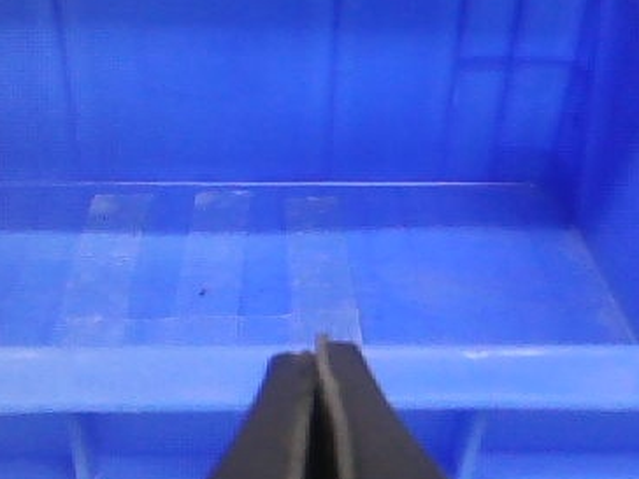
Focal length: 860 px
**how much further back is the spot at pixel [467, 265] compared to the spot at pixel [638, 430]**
Estimated 0.257 metres.

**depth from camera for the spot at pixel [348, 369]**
Its depth is about 0.106 metres.

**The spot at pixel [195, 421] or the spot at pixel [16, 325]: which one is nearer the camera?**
The spot at pixel [195, 421] is nearer the lens.

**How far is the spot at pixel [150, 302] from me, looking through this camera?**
The spot at pixel [150, 302] sits about 0.378 metres away.

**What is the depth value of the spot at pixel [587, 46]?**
About 0.409 metres from the camera.

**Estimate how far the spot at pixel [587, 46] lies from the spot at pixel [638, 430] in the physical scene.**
roughly 0.295 metres

